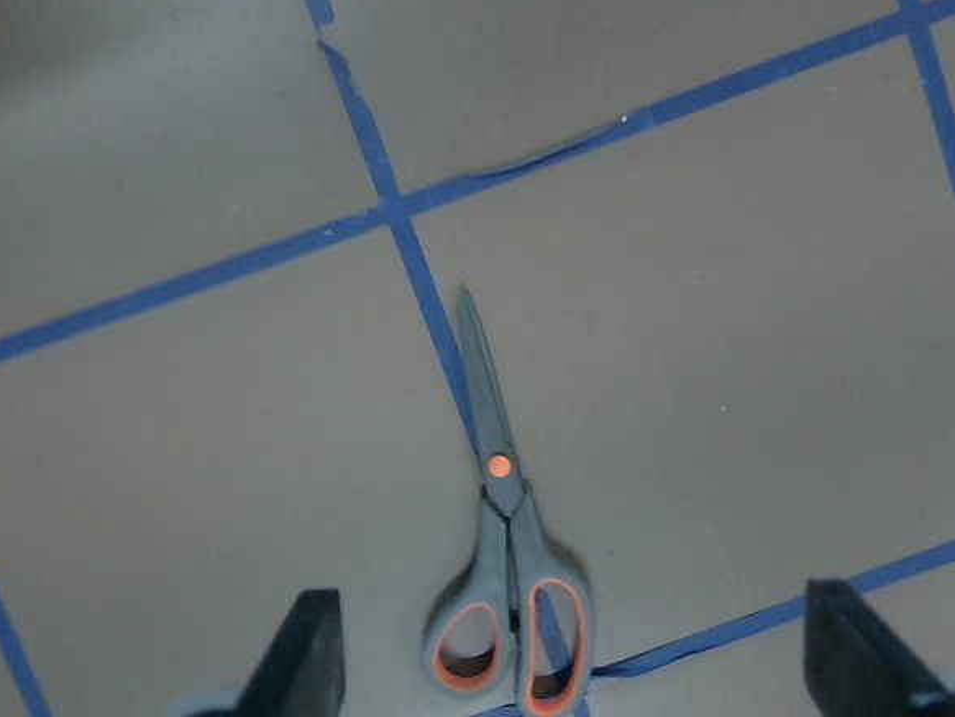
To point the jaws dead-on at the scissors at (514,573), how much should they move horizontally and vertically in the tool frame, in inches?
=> Move 0.5 inches to the left and 3.0 inches down.
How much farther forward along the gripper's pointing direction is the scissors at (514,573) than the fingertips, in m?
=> 0.181 metres.
